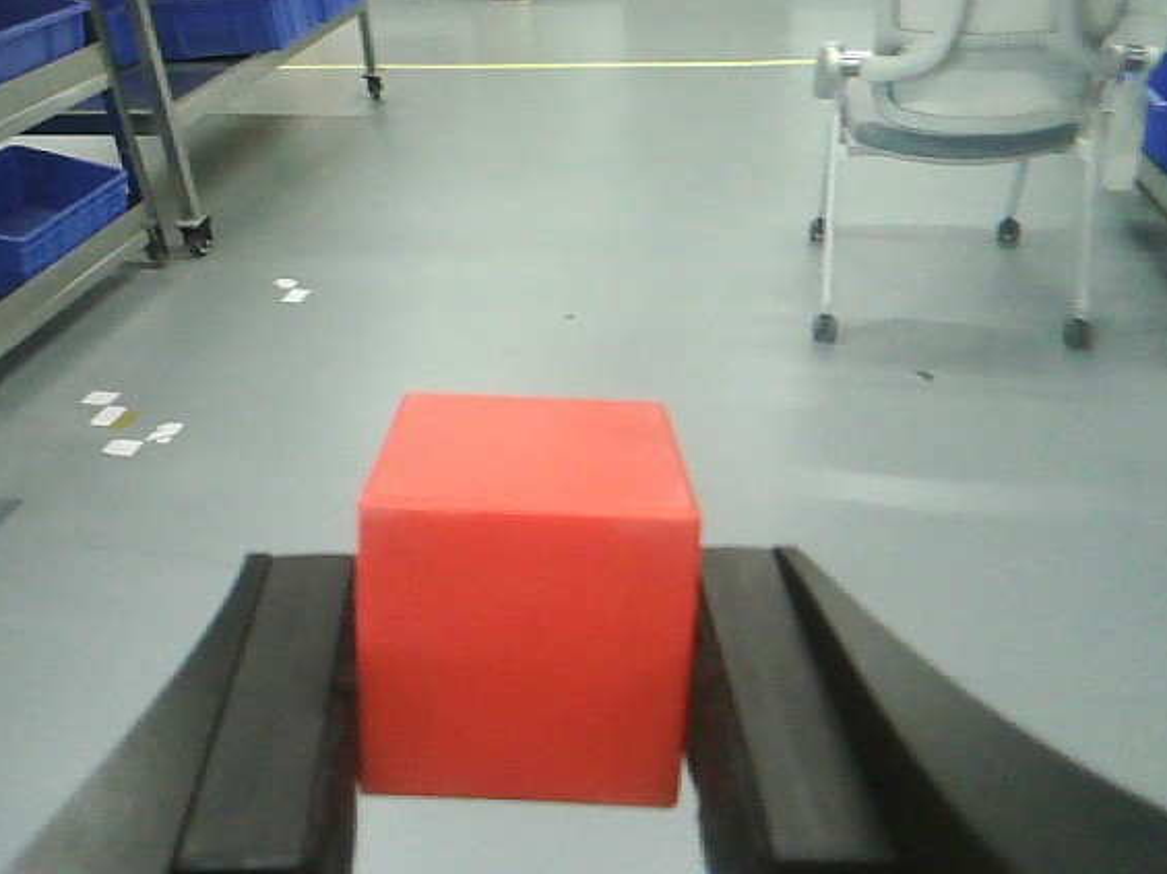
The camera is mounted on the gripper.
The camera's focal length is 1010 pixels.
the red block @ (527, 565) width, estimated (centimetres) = 3.3
